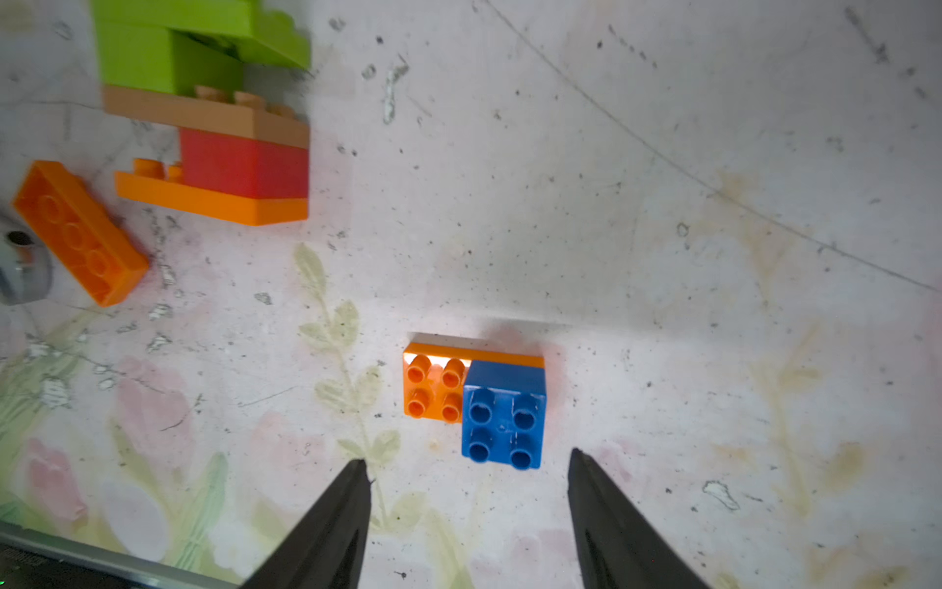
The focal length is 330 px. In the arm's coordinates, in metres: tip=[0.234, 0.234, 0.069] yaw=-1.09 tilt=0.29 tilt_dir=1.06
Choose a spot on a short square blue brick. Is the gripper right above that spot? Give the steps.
Short square blue brick: at (505, 414)
Spot straight below the gripper: (481, 415)
Error right in the picture ≈ 0.008 m
Error up in the picture ≈ -0.001 m
Picture right, in the arm's axes = (cos(yaw), sin(yaw)) = (cos(-1.09), sin(-1.09)) = (0.462, -0.887)
Picture up, in the arm's axes = (-sin(yaw), cos(yaw)) = (0.887, 0.462)
Move = error right * picture right + error up * picture up = 0.008 * (0.462, -0.887) + (-0.001) * (0.887, 0.462) = (0.003, -0.008) m
Target = tip + move = (0.234, 0.234) + (0.003, -0.008) = (0.237, 0.226) m
Length of the move = sqrt(0.003^2 + (-0.008)^2) = 0.009 m
Lined up (within 0.02 m)? 0.009 < 0.02, so yes
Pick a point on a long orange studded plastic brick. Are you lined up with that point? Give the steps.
Long orange studded plastic brick: at (433, 392)
Spot straight below the gripper: (481, 415)
Error right in the picture ≈ -0.025 m
Error up in the picture ≈ -0.006 m (measured in the arm's xy plane; from this camera angle, the point appears above the landing spot)
Picture right, in the arm's axes = (cos(yaw), sin(yaw)) = (cos(-1.09), sin(-1.09)) = (0.462, -0.887)
Picture up, in the arm's axes = (-sin(yaw), cos(yaw)) = (0.887, 0.462)
Move = error right * picture right + error up * picture up = -0.025 * (0.462, -0.887) + (-0.006) * (0.887, 0.462) = (-0.017, 0.019) m
Target = tip + move = (0.234, 0.234) + (-0.017, 0.019) = (0.217, 0.253) m
Length of the move = sqrt((-0.017)^2 + 0.019^2) = 0.025 m
Lined up (within 0.02 m)? 0.025 >= 0.02, so no
